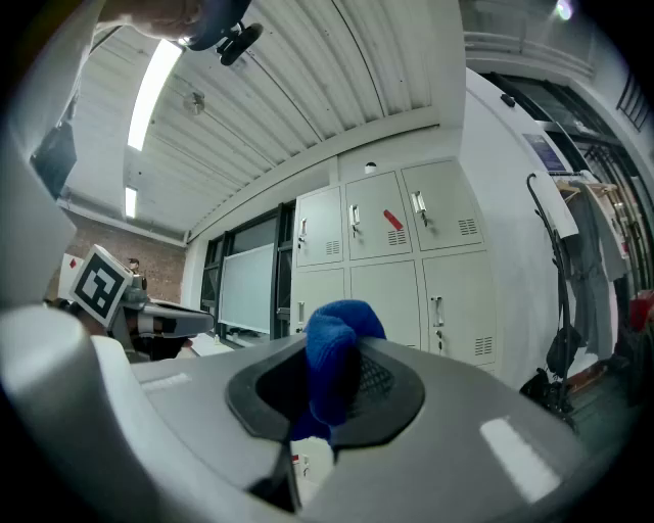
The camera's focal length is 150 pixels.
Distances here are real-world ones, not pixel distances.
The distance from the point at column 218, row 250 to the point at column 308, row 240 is 3.08m.
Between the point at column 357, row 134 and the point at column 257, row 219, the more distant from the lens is the point at column 257, row 219.
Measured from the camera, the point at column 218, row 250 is 2.87m away.
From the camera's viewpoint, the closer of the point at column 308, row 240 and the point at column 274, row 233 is the point at column 308, row 240.
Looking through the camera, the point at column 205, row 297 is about 2.70m away.
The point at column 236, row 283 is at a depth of 2.27m.
